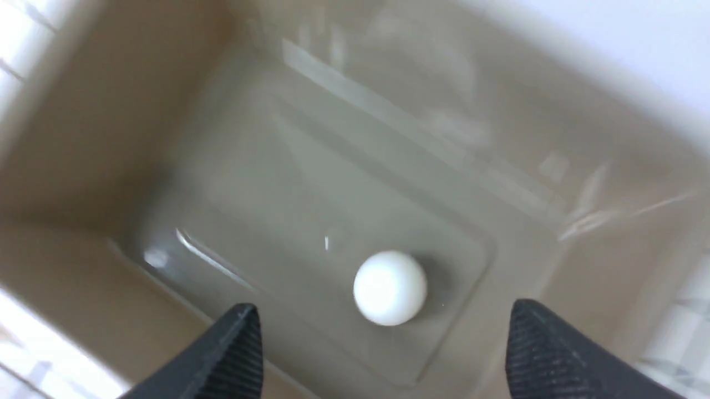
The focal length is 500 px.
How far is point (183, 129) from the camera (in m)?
0.300
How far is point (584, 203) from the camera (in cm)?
27.9
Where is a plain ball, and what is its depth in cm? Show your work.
Pixel: (390, 277)
Opposite edges: (390, 251), (390, 325)
Apparent span = 325 − 251 = 74 px
True span ≈ 3.6 cm
Depth = focal length × true span / apparent span = 500 × 3.6 / 74 = 24.3 cm
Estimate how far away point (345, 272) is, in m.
0.287
